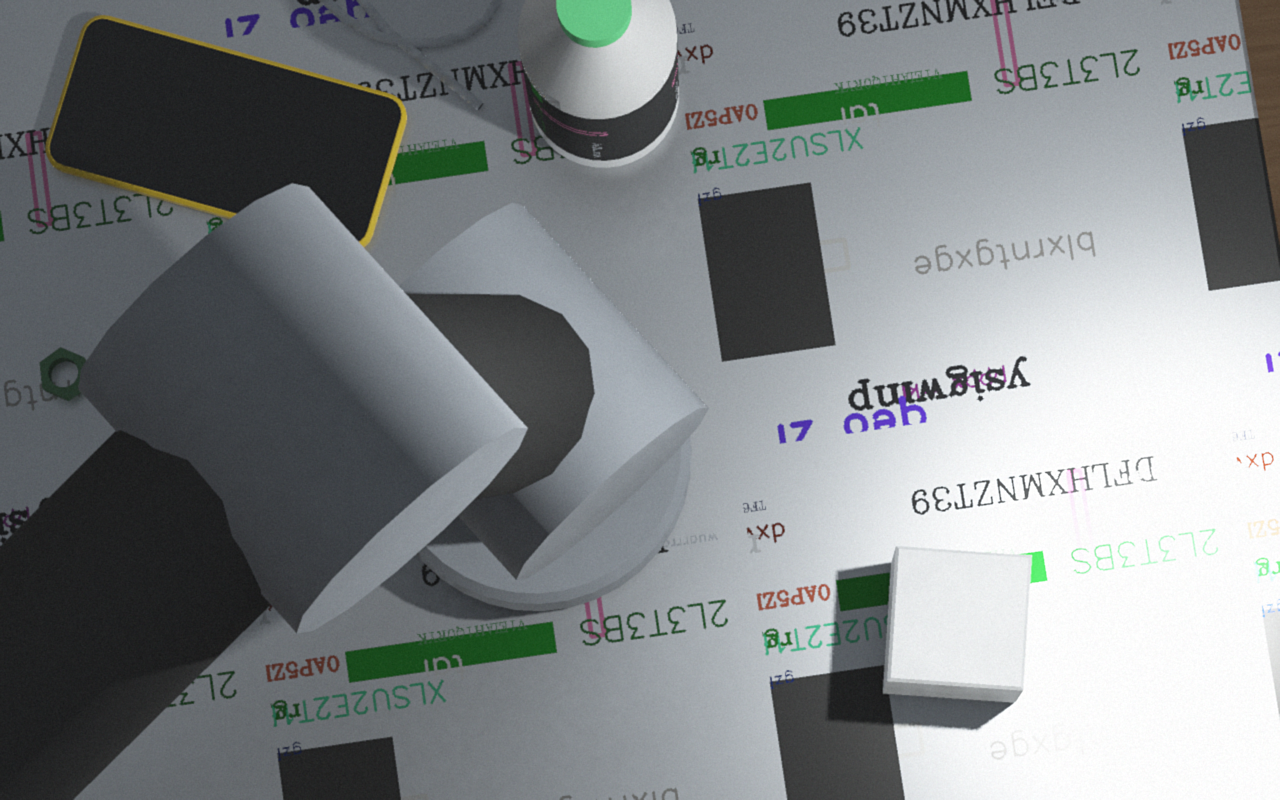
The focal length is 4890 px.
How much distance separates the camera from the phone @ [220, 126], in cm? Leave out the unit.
211
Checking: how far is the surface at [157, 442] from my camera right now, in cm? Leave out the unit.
158
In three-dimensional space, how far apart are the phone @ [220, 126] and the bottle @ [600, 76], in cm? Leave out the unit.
21
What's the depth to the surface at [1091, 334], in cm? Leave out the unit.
209
